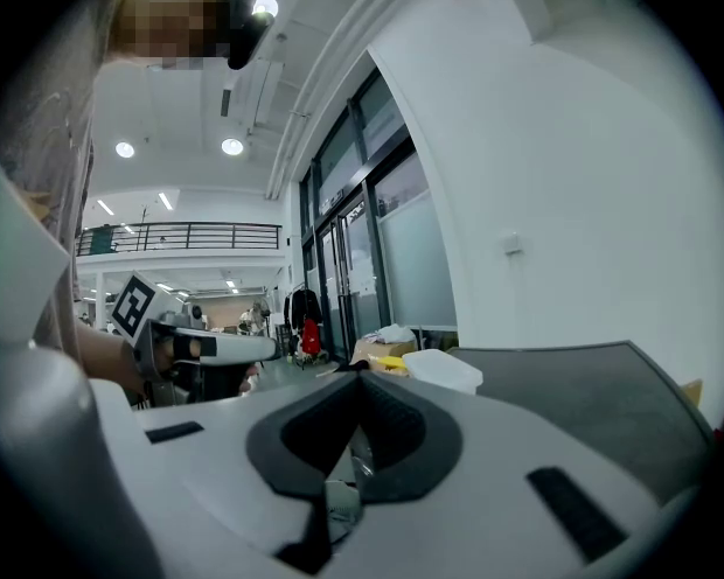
What distance separates the spot at pixel [243, 204] from the camera? No need to be exact.
The distance from the camera to the spot at pixel [243, 204] comes out to 14 ft.
depth of the spot at pixel [271, 147]
No need to be exact.
From the look of it, the spot at pixel [271, 147] is 11 ft from the camera.
Tell me how far it is between the spot at pixel [294, 215] and the spot at pixel [271, 147]. No need to be exact.
A straight line from the spot at pixel [294, 215] to the spot at pixel [271, 147] would be 6 ft long.
